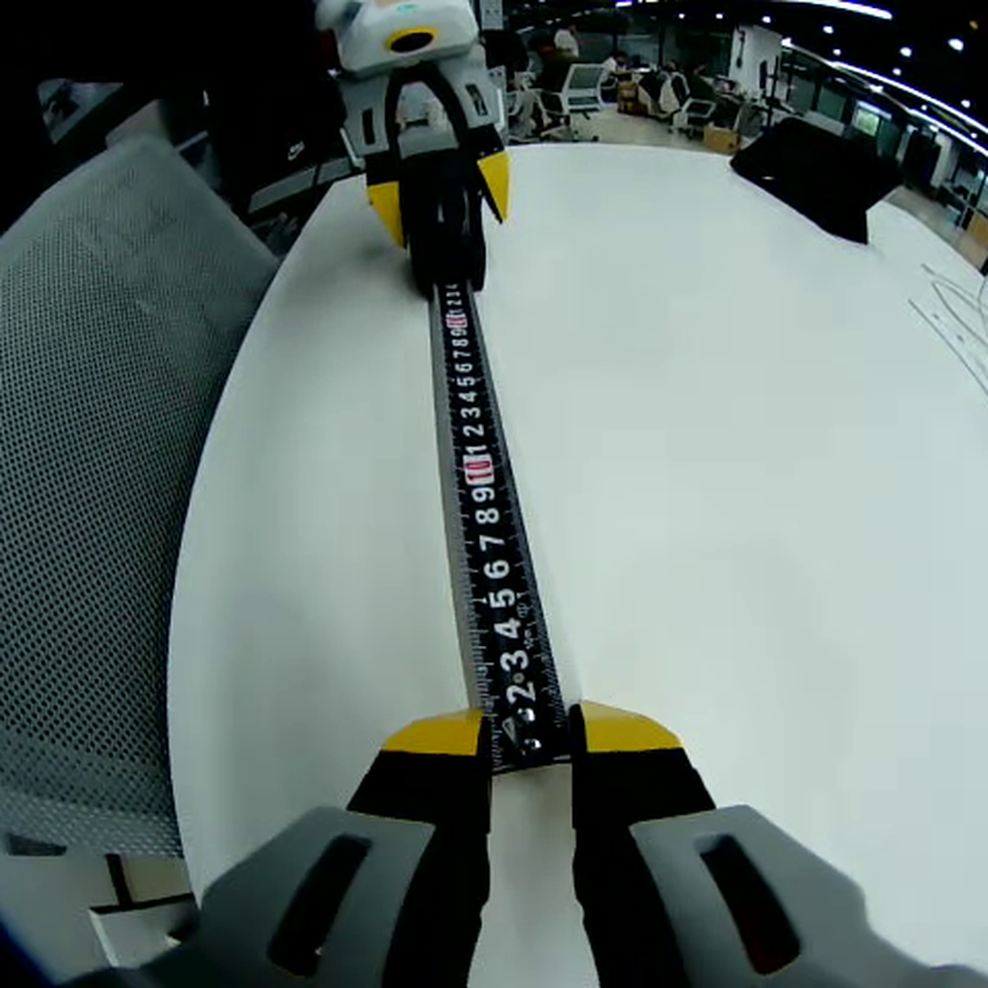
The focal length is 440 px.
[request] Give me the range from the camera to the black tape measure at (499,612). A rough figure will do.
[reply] 5 in
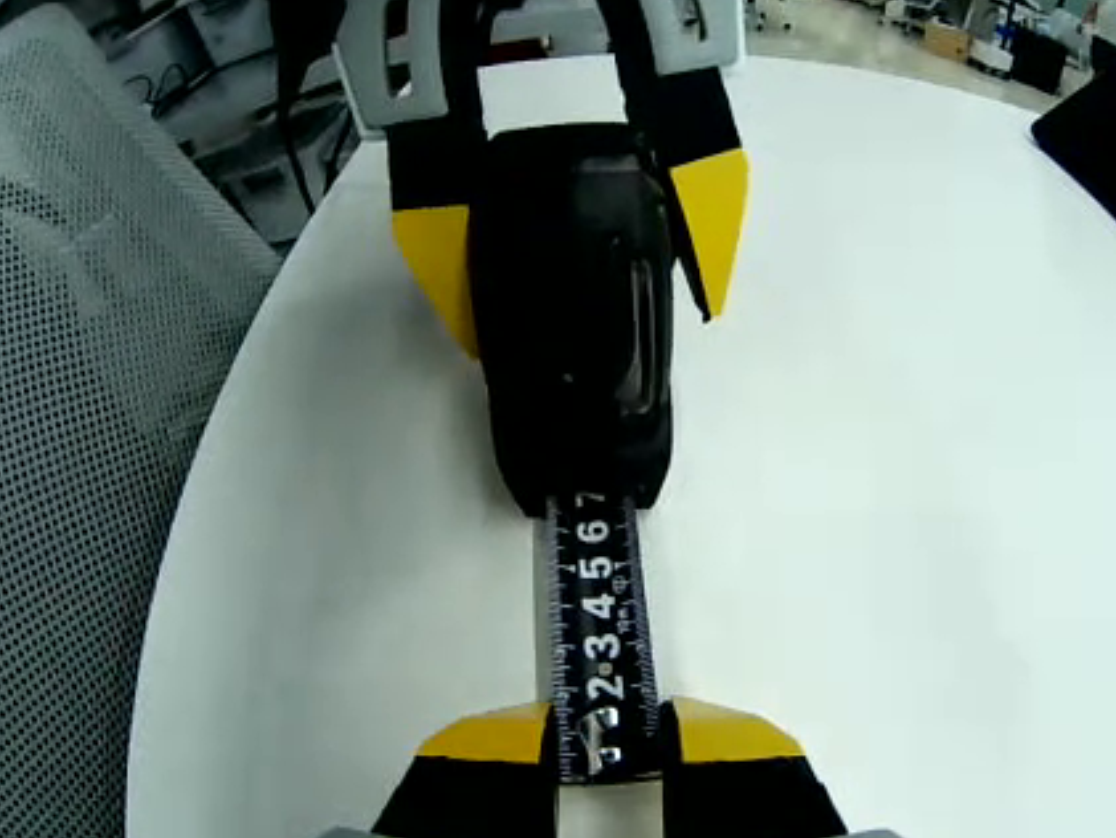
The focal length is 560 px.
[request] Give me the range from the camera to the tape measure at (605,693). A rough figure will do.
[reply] 5 in
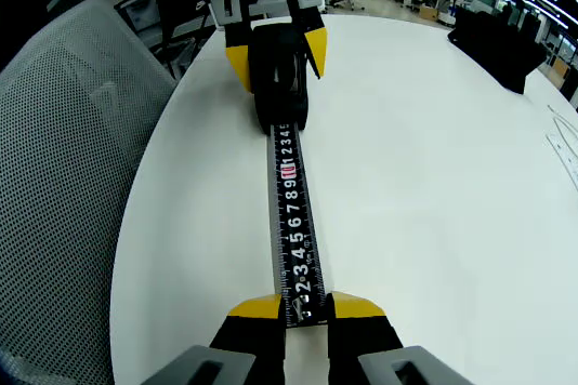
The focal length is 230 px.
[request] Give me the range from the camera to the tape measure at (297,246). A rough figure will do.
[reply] 5 in
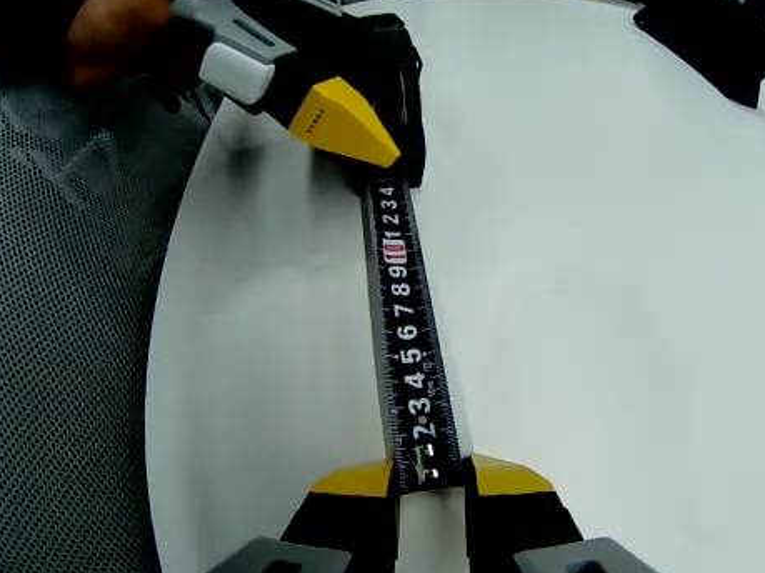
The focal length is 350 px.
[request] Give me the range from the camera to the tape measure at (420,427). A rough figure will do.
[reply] 5 in
